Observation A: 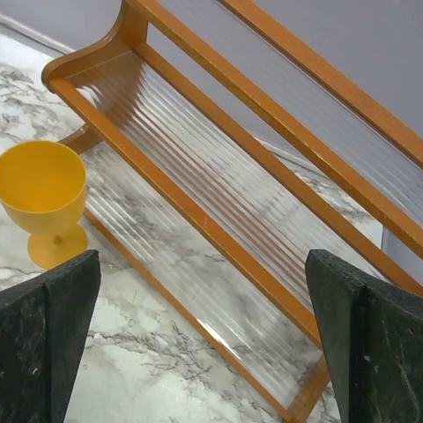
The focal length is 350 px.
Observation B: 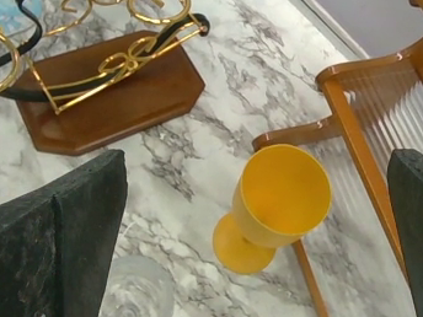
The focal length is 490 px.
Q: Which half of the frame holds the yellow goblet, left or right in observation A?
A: Left
